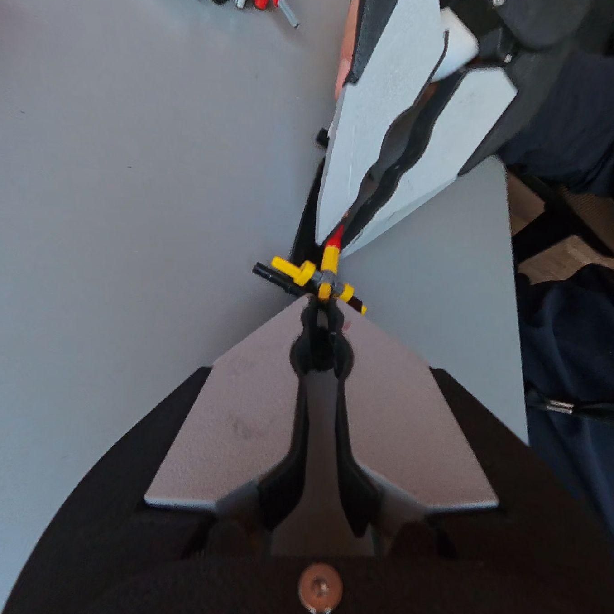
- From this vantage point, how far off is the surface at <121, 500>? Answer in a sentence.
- Relative to the camera, the surface at <121, 500> sits at a depth of 6.4 cm.
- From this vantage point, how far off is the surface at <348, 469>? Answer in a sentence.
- Relative to the camera, the surface at <348, 469> sits at a depth of 7.1 cm.
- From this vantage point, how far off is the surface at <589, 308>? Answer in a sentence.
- Relative to the camera, the surface at <589, 308> sits at a depth of 28.4 cm.
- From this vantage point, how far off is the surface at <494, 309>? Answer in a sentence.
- Relative to the camera, the surface at <494, 309> sits at a depth of 25.2 cm.
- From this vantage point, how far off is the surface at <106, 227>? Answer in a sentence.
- Relative to the camera, the surface at <106, 227> sits at a depth of 14.6 cm.
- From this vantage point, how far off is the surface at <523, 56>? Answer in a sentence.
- Relative to the camera, the surface at <523, 56> sits at a depth of 15.6 cm.
